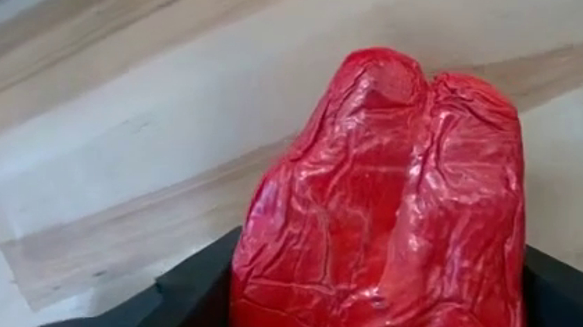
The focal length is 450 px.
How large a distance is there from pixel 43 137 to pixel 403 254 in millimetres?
123

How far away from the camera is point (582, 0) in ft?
0.370

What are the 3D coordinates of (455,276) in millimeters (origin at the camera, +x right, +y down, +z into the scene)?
(28, 19, 73)

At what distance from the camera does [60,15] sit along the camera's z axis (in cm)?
14.2

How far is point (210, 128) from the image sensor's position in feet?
0.449

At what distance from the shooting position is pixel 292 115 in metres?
0.132

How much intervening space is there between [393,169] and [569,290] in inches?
1.40

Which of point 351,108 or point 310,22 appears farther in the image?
point 310,22

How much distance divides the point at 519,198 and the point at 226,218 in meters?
0.087

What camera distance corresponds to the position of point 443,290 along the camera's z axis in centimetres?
7.3

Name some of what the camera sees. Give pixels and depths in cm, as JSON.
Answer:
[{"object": "red bell pepper", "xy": [392, 237], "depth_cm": 7.8}]

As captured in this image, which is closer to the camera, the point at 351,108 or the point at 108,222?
the point at 351,108

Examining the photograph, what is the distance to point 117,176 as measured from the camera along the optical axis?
0.144 metres

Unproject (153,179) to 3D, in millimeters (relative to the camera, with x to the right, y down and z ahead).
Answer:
(-42, 5, 142)

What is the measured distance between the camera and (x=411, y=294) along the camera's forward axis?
73 mm

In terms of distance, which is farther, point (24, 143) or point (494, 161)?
point (24, 143)

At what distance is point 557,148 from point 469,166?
57 millimetres

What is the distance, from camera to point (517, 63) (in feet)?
0.387
